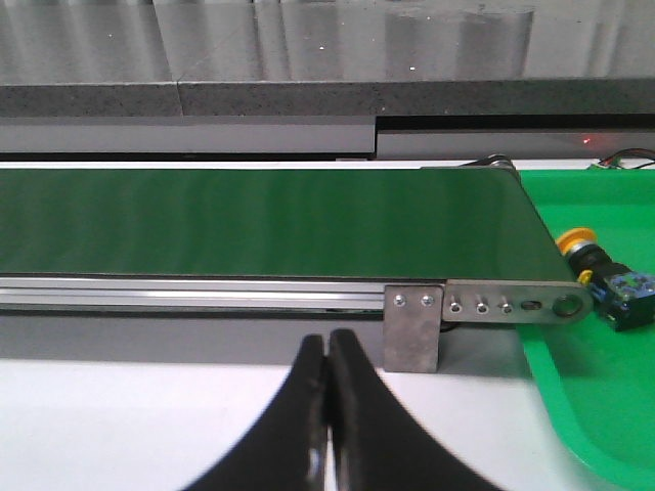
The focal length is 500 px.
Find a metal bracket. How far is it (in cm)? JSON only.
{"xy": [415, 327], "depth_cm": 30.3}
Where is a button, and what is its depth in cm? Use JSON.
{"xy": [604, 277], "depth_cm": 34.7}
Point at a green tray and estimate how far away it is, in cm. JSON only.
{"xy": [599, 410], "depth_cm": 29.1}
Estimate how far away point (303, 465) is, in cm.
6.6
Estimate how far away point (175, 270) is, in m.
0.304
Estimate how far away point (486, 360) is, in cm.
32.9
